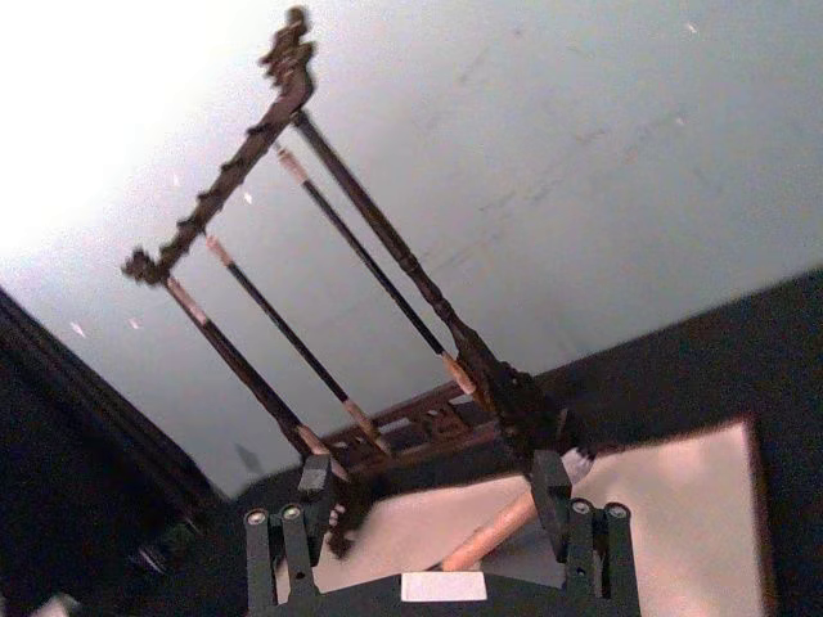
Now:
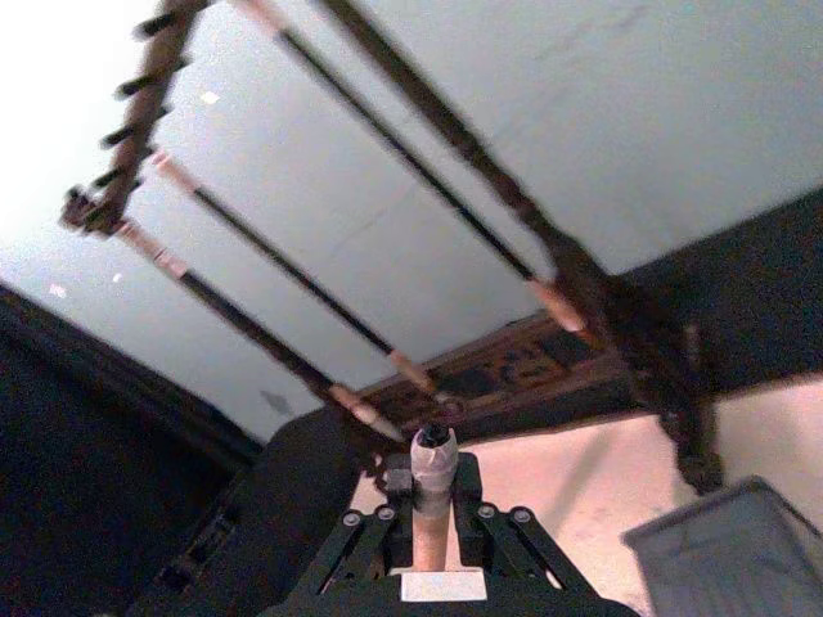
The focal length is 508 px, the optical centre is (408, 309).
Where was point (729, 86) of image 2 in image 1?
[606, 248]
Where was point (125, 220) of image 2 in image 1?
[169, 277]
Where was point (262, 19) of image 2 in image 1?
[296, 173]
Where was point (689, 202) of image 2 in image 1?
[586, 324]
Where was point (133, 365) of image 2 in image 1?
[125, 406]
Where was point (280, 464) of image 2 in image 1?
[242, 516]
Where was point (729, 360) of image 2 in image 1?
[588, 438]
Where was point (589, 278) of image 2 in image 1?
[480, 357]
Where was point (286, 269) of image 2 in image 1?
[281, 327]
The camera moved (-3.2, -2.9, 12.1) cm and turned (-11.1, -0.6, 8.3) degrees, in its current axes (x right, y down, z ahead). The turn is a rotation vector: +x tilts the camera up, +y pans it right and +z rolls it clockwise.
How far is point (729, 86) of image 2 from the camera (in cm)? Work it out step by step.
Match in image 1: (606, 248)
Lens distortion: small
Without the rotation = (606, 248) rotated by (11.1, 0.6, -8.3) degrees = (603, 114)
Shift in x = 603 - 729 = -126 px
Pixels from centre = 603 - 408 = 195 px
Depth = (focal length * move right - pixels from centre * move ahead) / shift = (508 * (-3.2) - 195 * 12.1) / (-126) = (-1625.6 - 2359.5) / (-126) = -3985.1 / (-126) = 31.6 cm
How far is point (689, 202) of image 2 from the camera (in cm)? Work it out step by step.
Match in image 1: (586, 324)
Lens distortion: small
Without the rotation = (586, 324) rotated by (11.1, 0.6, -8.3) degrees = (588, 198)
Shift in x = 588 - 689 = -101 px
Pixels from centre = 588 - 408 = 180 px
Depth = (focal length * move right - pixels from centre * move ahead) / shift = (508 * (-3.2) - 180 * 12.1) / (-101) = (-1625.6 - 2178) / (-101) = -3803.6 / (-101) = 37.7 cm
